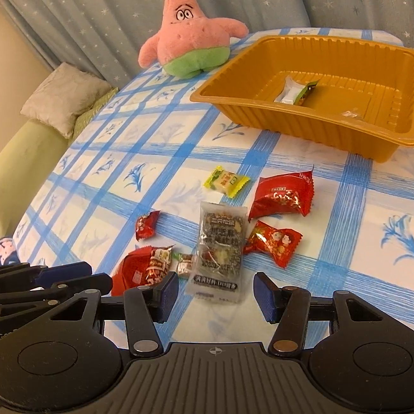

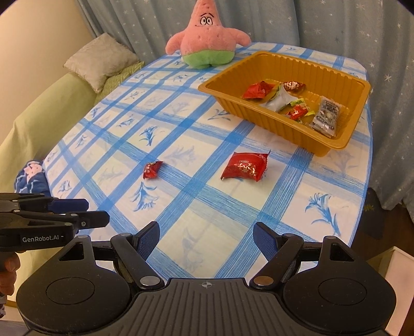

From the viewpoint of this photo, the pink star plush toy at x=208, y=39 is 43 cm away.
